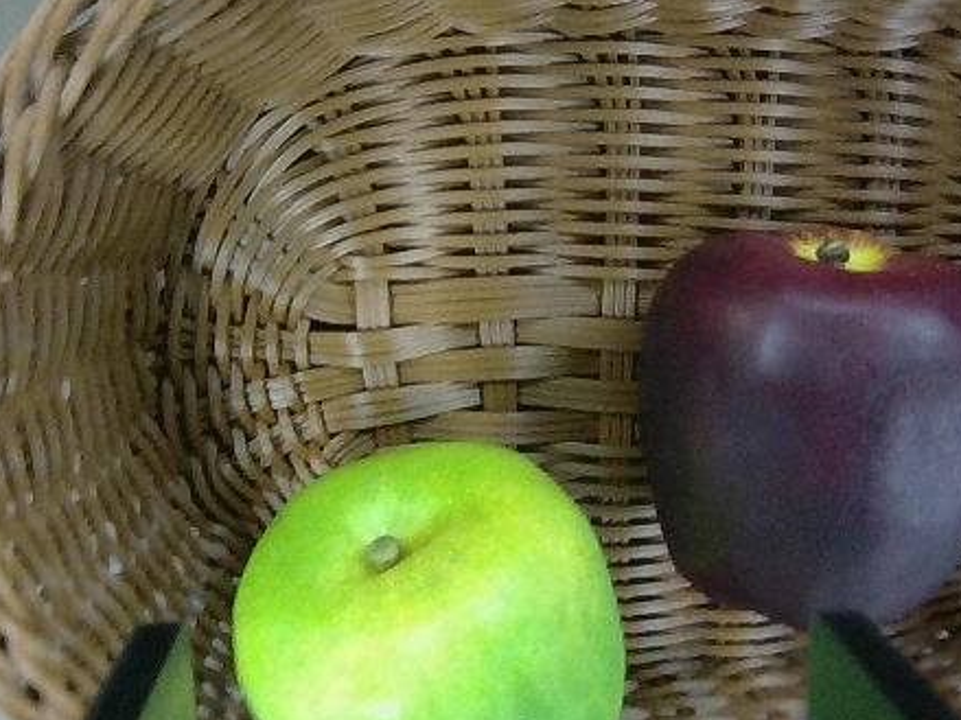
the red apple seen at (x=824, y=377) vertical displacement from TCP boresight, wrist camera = Up by 31 mm.
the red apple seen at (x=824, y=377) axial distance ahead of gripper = 50 mm.
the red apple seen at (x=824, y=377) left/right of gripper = Right.
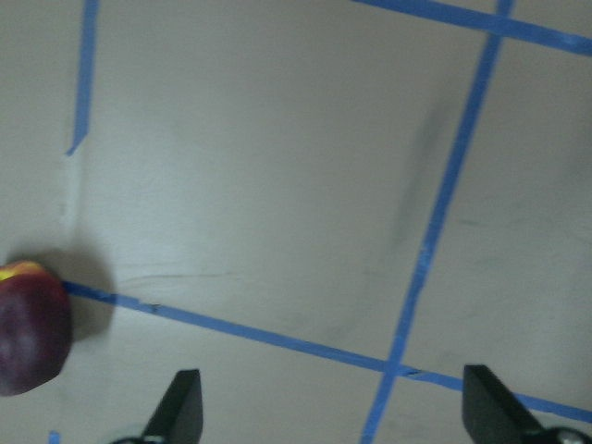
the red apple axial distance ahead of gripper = 112 mm.
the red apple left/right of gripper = Left.
